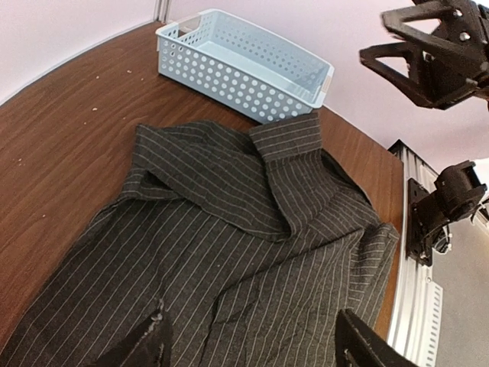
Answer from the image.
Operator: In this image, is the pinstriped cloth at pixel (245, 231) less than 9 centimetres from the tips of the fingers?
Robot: no
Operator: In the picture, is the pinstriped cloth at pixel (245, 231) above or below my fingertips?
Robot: above
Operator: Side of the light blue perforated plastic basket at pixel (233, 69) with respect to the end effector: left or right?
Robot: left
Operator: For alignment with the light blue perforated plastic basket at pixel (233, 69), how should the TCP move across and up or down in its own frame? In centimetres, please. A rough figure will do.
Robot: 3 centimetres to the left and 11 centimetres up
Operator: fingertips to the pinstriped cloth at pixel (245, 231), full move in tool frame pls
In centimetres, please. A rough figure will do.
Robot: 1 centimetre to the left, 8 centimetres down and 19 centimetres forward
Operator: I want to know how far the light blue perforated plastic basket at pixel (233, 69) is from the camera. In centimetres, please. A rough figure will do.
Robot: about 35 centimetres
